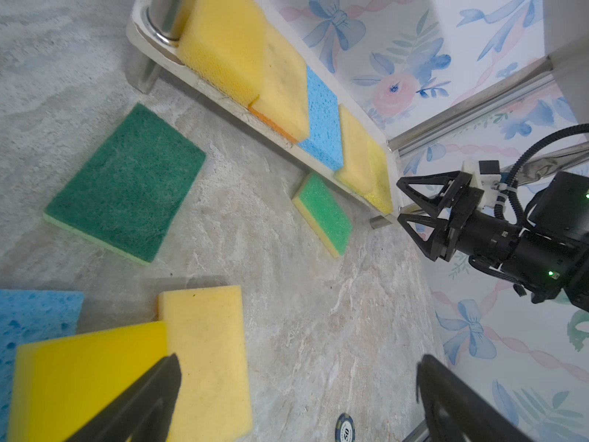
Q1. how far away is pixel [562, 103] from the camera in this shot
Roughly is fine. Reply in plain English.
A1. From the lens, pixel [562, 103] is about 0.64 meters away.

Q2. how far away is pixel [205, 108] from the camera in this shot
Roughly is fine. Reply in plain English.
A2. From the lens, pixel [205, 108] is about 0.30 meters away.

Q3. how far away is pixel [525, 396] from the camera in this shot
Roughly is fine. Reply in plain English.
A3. From the lens, pixel [525, 396] is about 0.57 meters away.

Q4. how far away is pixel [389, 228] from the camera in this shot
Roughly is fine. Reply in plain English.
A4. From the lens, pixel [389, 228] is about 0.60 meters away.

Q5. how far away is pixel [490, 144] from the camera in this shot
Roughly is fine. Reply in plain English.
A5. From the lens, pixel [490, 144] is about 0.74 meters away.

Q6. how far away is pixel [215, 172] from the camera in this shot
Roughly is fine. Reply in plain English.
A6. From the lens, pixel [215, 172] is about 0.28 meters away.

